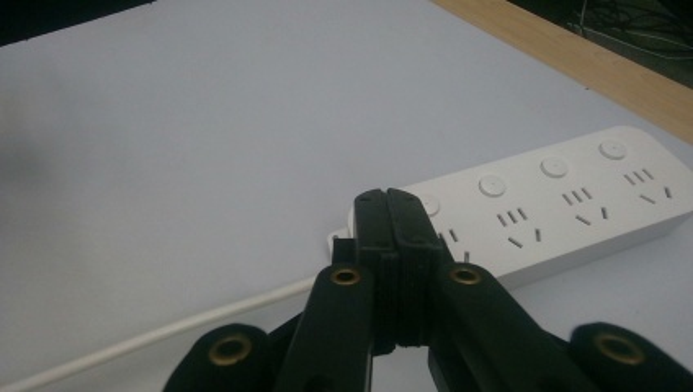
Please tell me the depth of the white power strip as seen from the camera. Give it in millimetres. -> ~196 millimeters
